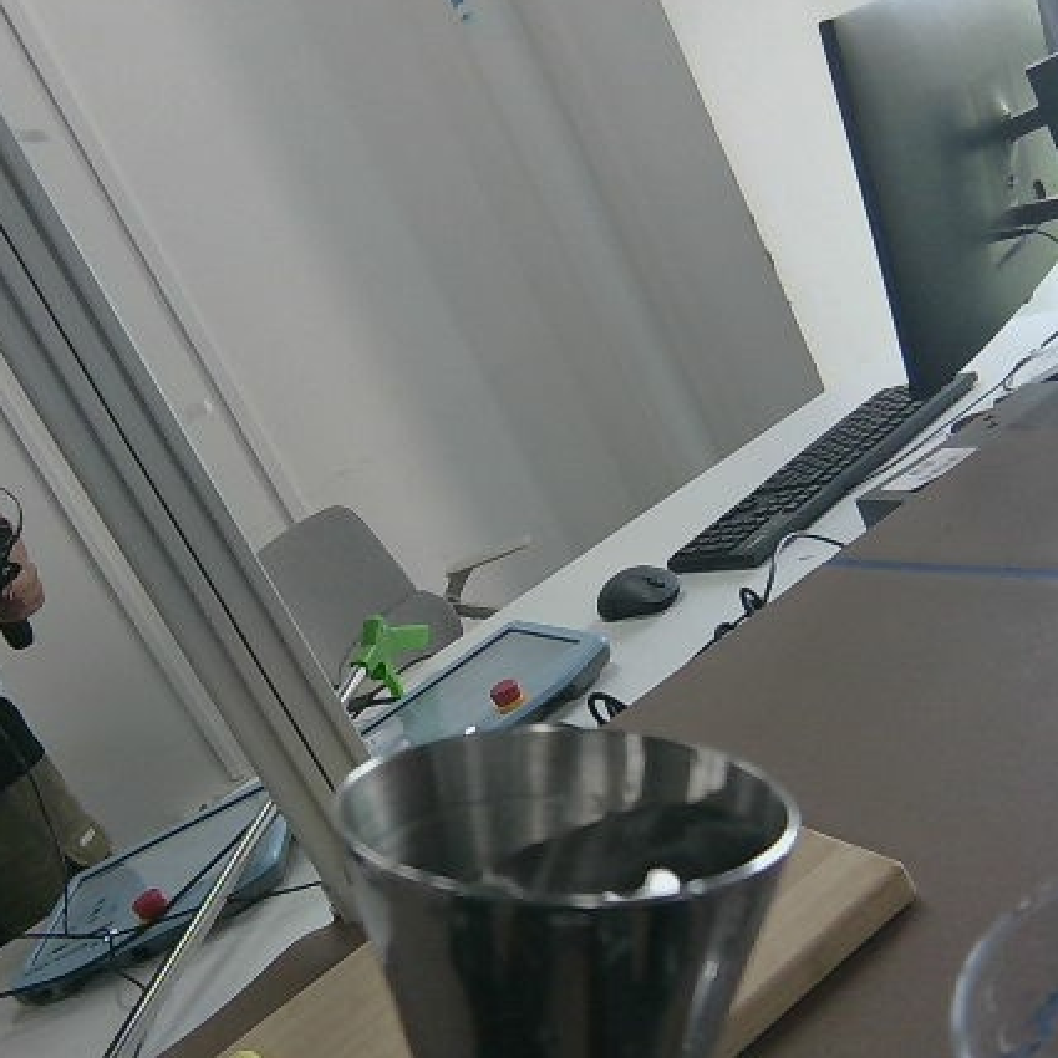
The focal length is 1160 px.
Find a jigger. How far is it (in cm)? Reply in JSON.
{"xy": [581, 1019], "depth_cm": 17.2}
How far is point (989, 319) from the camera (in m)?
1.052
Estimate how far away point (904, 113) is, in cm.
94.4
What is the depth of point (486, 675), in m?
1.212
